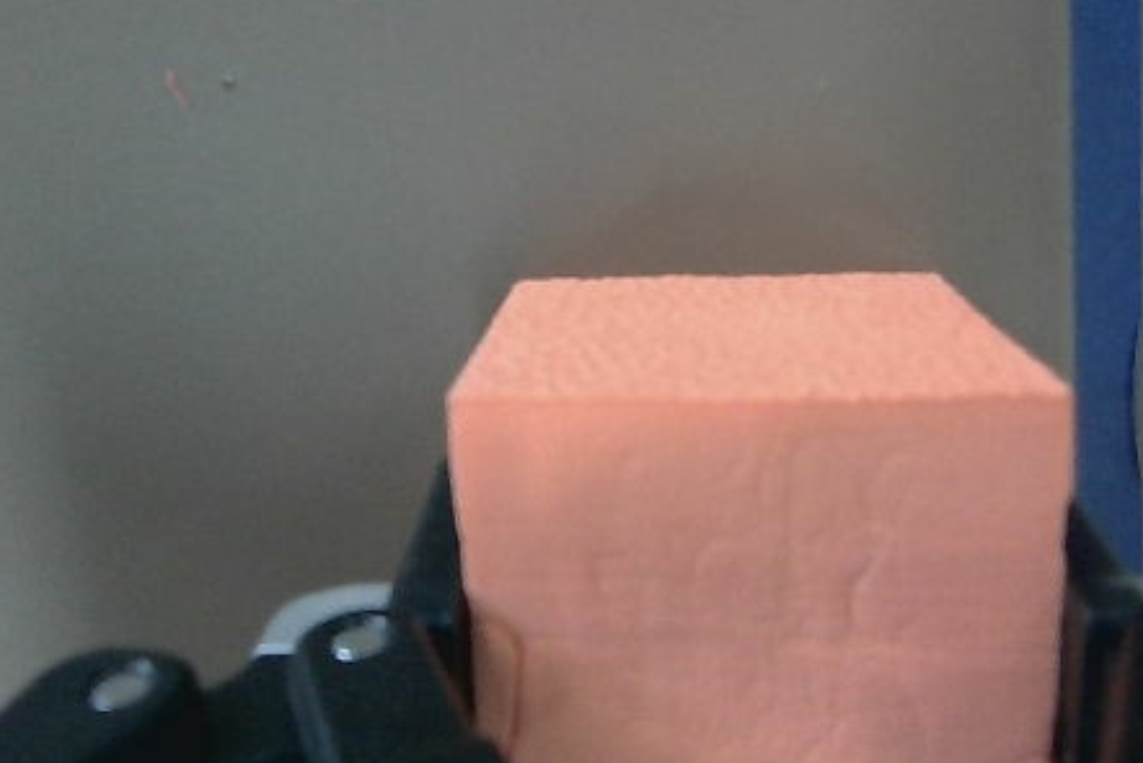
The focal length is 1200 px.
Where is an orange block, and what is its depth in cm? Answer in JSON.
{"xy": [764, 503], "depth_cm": 12.0}
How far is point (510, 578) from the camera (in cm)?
12.1
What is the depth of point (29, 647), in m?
0.181
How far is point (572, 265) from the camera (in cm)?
18.4
